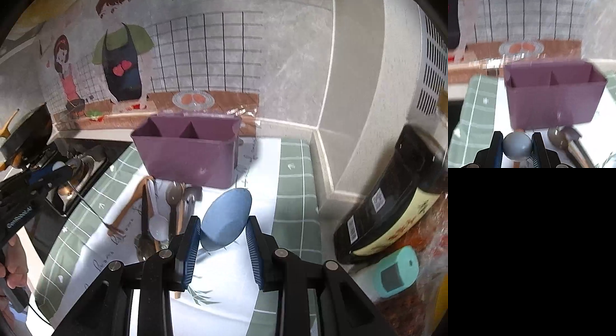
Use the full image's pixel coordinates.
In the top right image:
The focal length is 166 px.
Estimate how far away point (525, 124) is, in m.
0.312
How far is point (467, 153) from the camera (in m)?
0.276
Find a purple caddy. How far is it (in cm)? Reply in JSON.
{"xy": [556, 96], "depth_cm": 27.6}
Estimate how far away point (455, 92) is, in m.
0.433
